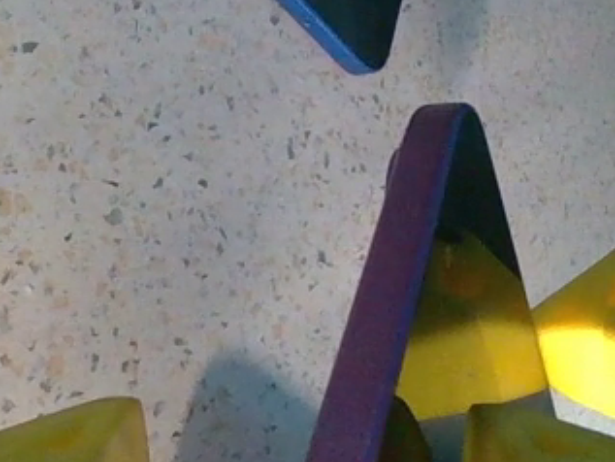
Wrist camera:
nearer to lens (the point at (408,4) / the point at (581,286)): point at (581,286)
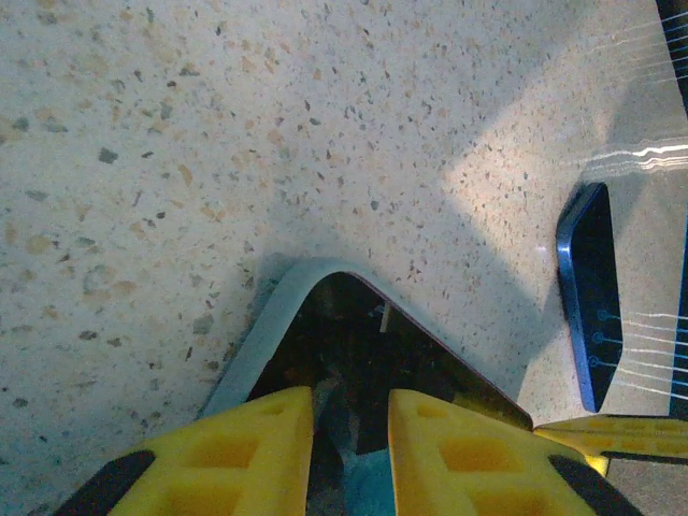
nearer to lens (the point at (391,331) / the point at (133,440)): point at (133,440)
